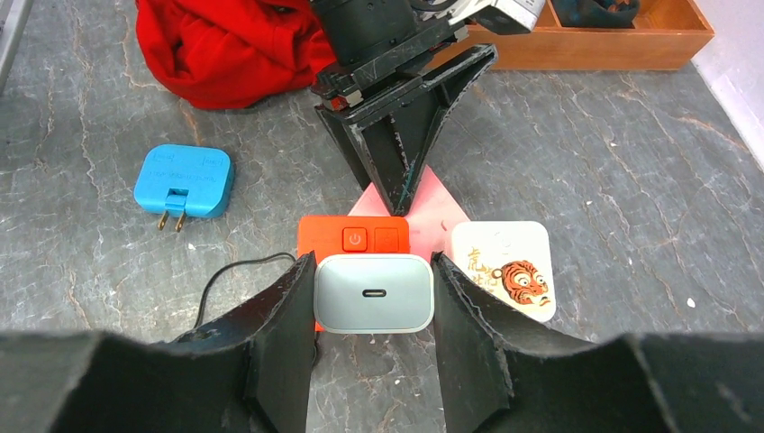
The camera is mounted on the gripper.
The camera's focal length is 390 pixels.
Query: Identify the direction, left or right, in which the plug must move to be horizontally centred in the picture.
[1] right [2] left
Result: [1] right
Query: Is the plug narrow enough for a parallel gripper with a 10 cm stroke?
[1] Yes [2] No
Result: [1] Yes
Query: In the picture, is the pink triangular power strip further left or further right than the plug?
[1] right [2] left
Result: [1] right
